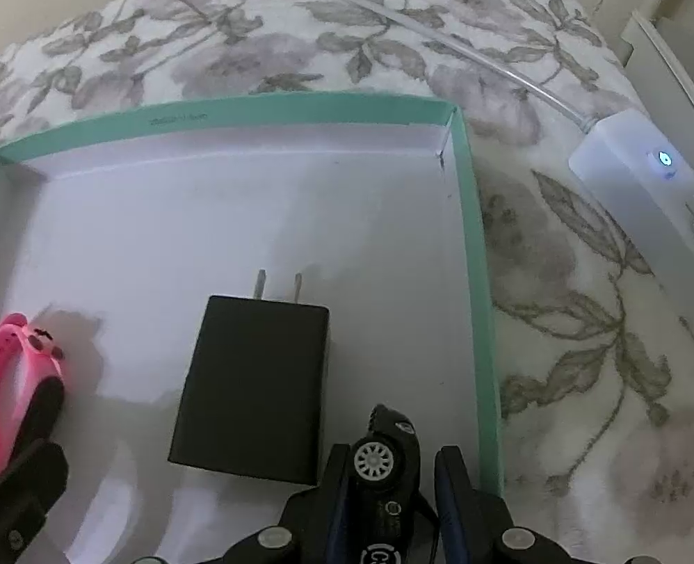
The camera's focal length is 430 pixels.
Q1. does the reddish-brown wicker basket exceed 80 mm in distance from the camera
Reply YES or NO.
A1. I'd need a view that shows the reddish-brown wicker basket, and this one doesn't.

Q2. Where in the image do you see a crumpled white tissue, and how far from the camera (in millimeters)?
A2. I can't find the crumpled white tissue in this picture.

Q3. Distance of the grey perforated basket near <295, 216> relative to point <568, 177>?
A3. The camera can't see the grey perforated basket from here.

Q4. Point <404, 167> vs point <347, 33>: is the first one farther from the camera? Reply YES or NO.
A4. NO

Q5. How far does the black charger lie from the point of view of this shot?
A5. Around 112 mm

